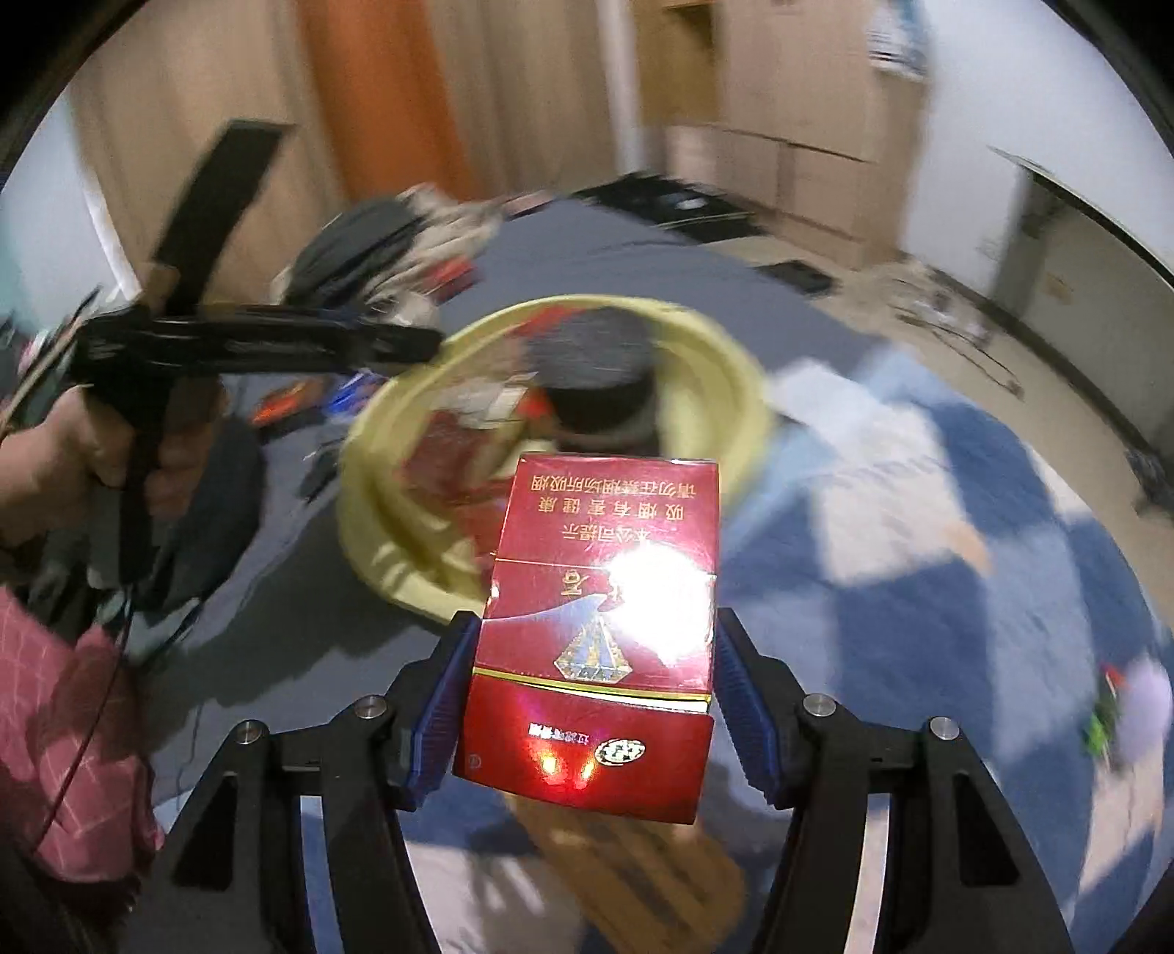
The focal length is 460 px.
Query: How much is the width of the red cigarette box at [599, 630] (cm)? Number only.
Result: 5.2
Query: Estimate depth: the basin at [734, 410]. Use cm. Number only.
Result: 29.5
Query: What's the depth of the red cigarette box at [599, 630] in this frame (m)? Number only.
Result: 0.098
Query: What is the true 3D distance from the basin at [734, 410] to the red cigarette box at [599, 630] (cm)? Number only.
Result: 23.7
